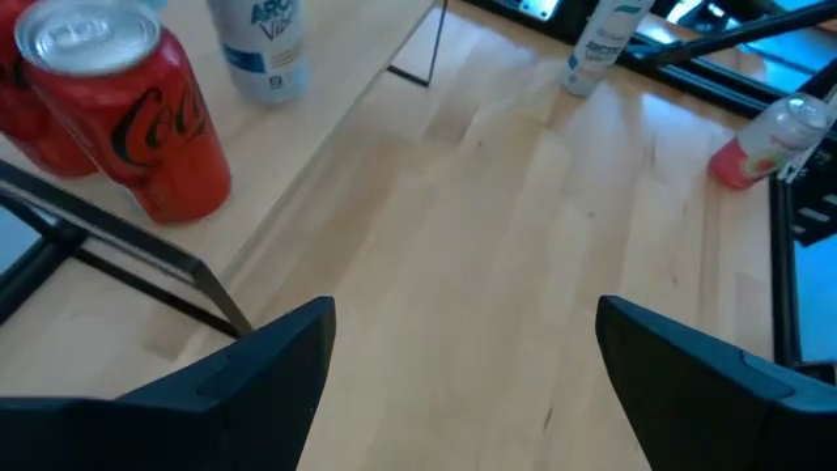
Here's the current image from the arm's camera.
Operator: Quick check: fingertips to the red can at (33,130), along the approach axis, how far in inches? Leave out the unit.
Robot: 6.1
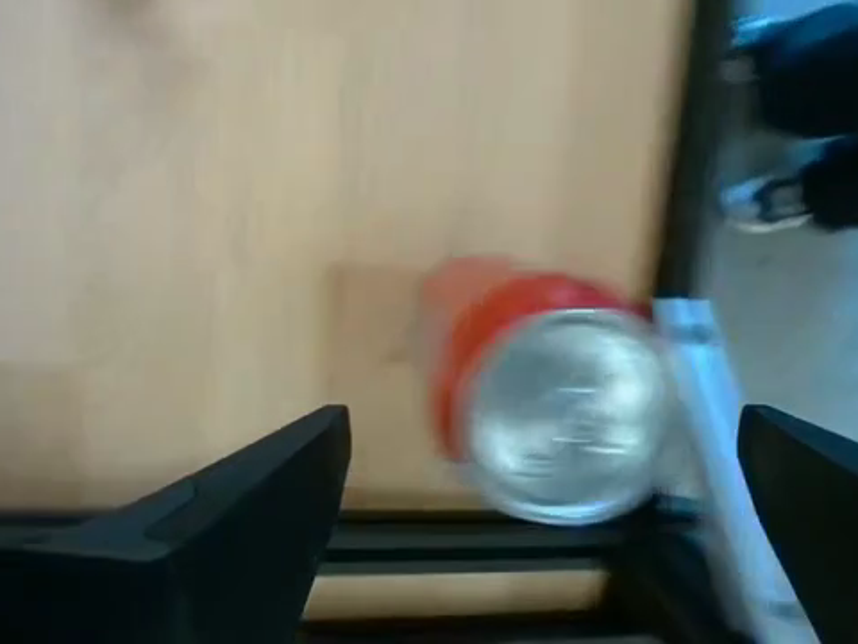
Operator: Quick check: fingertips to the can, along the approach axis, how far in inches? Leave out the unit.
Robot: 1.5
